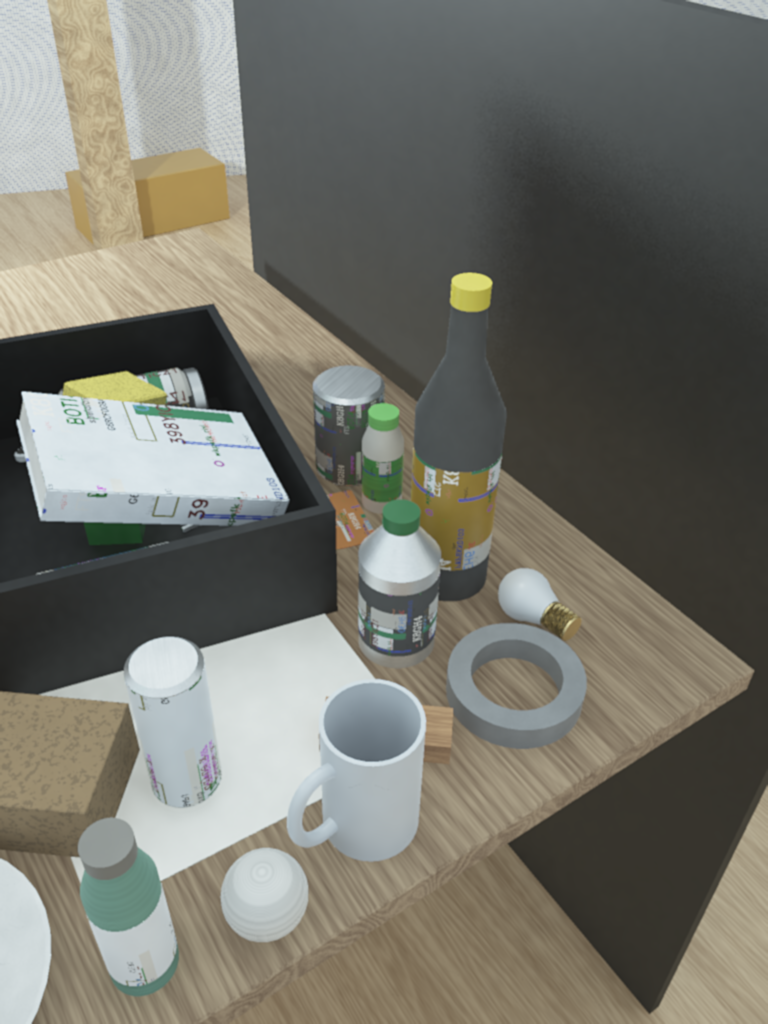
point x=555, y=360 observed depth ... 102 centimetres
the bottle at x=398, y=589 distance to camera ... 72 centimetres
the can at x=343, y=420 z-depth ... 92 centimetres
measured depth of the mug at x=360, y=790 ... 59 centimetres
